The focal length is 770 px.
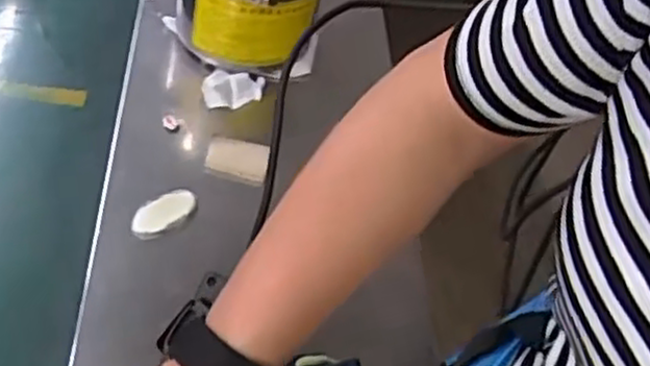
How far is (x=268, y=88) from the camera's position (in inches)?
28.96

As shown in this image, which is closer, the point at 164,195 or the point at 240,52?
the point at 164,195

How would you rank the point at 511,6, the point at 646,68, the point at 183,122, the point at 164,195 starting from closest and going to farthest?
the point at 646,68 → the point at 511,6 → the point at 164,195 → the point at 183,122

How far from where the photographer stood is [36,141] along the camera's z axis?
672 mm

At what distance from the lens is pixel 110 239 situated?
578 millimetres

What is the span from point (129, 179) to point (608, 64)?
41.4 cm

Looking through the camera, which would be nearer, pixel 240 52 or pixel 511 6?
pixel 511 6

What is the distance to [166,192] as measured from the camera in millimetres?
619

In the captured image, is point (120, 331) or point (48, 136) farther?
point (48, 136)

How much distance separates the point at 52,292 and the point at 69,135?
0.484ft

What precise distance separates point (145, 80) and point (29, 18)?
0.157m

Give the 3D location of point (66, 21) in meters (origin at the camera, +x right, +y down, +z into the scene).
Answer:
(-0.272, -0.170, 0.783)

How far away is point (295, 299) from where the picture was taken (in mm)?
359

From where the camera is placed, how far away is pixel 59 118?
698 millimetres

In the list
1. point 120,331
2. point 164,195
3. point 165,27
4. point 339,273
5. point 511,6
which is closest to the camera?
point 511,6

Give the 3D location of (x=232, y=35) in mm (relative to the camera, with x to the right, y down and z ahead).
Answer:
(-85, -135, 705)

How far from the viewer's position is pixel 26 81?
2.303 ft

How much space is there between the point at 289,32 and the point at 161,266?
0.835 feet

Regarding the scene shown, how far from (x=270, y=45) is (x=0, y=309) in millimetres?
334

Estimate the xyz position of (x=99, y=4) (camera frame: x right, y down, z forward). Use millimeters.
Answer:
(-247, -196, 822)

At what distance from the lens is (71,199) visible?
66.9cm

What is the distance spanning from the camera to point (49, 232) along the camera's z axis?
2.143 feet

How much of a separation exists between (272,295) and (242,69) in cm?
41.6
